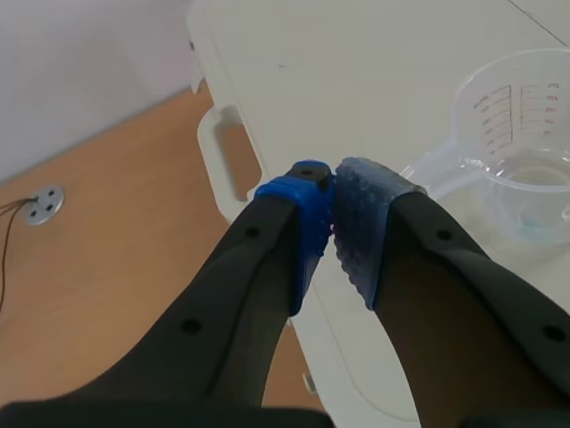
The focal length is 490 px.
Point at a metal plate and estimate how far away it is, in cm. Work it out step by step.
Pixel: (50, 198)
Edge pixels: (26, 222), (60, 188)
Span in the image = √((60 - 26)² + (222 - 188)²) = 48 px
True span ≈ 7.1 cm
Depth = focal length × true span / span in the image = 490 × 7.1 / 48 = 72.5 cm
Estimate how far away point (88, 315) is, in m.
0.624
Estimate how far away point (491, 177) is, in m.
0.235
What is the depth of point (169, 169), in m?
0.733
